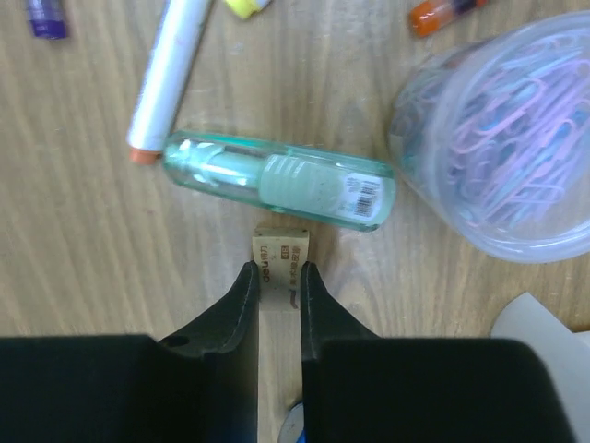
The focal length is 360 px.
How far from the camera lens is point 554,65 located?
0.089 meters

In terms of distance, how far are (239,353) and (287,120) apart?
0.294 ft

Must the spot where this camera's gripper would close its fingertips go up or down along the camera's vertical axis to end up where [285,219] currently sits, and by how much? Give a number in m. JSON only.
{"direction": "up", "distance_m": 0.021}

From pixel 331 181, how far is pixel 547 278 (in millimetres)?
110

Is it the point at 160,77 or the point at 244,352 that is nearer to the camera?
the point at 244,352

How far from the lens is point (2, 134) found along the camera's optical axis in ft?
0.449

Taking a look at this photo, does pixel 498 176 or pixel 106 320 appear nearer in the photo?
pixel 498 176

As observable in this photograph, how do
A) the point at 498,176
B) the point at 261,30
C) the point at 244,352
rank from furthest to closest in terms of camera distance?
the point at 261,30 → the point at 498,176 → the point at 244,352

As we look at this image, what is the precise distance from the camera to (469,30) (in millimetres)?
123

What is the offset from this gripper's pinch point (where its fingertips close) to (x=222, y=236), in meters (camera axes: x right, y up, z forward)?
(-0.025, 0.014, 0.003)

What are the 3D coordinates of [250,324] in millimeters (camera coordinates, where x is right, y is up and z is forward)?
(-11, -24, 87)

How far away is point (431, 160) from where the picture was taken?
0.090 metres

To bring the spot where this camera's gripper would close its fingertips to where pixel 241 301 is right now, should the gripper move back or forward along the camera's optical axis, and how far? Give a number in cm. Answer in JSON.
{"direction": "back", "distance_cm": 4.9}

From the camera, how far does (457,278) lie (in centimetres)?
15.8

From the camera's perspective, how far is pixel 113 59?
0.127m

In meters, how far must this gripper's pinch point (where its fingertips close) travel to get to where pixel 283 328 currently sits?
0.035

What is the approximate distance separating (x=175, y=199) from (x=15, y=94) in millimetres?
68

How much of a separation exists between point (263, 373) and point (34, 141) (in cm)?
14.1

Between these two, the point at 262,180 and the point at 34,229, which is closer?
the point at 262,180

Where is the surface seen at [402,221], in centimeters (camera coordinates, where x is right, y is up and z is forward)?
(4.3, 0.1, 14.9)

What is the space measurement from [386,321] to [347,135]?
0.286 ft

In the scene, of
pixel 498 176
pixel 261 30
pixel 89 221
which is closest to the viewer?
pixel 498 176

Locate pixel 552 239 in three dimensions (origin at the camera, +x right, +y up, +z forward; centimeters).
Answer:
(6.9, -0.4, 9.7)

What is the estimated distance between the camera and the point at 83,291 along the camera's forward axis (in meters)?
0.162

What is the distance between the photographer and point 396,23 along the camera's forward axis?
0.401 feet

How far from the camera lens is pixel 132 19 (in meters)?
0.122
